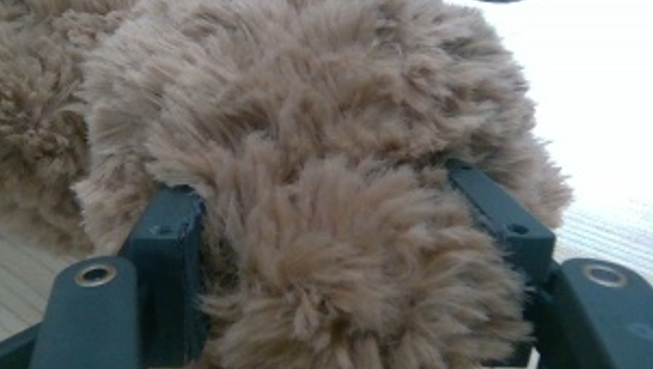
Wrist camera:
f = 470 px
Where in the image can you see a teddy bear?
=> (309,174)
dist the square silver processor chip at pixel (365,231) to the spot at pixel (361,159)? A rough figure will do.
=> square silver processor chip not found
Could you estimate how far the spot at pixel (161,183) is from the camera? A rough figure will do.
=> approx. 8 cm
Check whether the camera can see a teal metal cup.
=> no
